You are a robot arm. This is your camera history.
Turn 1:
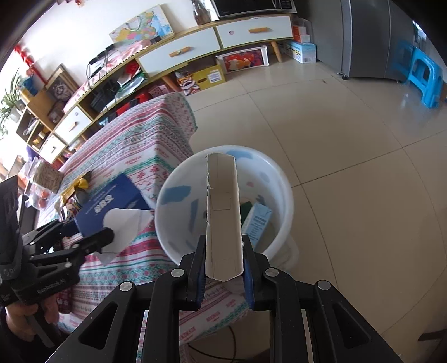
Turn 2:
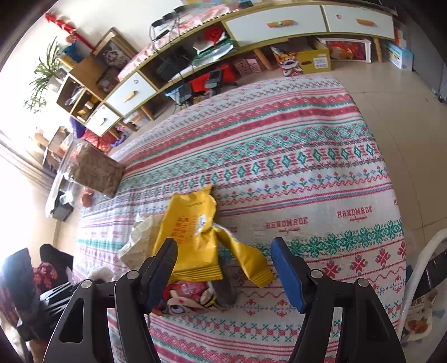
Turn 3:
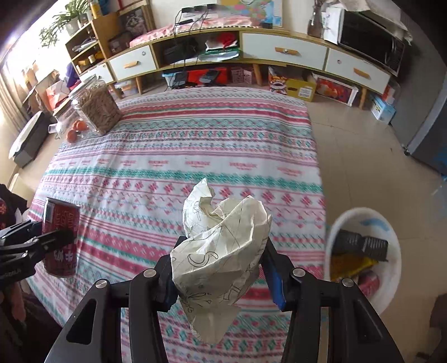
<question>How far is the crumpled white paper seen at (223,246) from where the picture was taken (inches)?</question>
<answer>3.3 in</answer>
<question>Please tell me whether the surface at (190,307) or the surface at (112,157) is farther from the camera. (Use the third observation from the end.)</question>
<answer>the surface at (112,157)</answer>
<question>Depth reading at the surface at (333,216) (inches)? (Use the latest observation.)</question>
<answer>20.6 in</answer>
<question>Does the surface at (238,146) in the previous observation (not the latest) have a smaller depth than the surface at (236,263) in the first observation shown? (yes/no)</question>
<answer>no</answer>
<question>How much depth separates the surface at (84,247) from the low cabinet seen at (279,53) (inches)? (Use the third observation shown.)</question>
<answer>17.8 in</answer>
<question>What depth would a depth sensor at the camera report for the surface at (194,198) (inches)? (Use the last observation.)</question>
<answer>4.7 in</answer>
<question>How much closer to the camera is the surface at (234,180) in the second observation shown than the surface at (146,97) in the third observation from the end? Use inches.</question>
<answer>29.9 in</answer>
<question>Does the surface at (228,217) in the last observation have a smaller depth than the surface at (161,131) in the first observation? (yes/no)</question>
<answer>yes</answer>
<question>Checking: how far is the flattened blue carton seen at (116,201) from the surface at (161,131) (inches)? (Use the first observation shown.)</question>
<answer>8.2 in</answer>
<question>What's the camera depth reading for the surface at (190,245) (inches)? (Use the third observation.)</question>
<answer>3.4 in</answer>
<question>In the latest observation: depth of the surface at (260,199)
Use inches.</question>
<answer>8.8 in</answer>
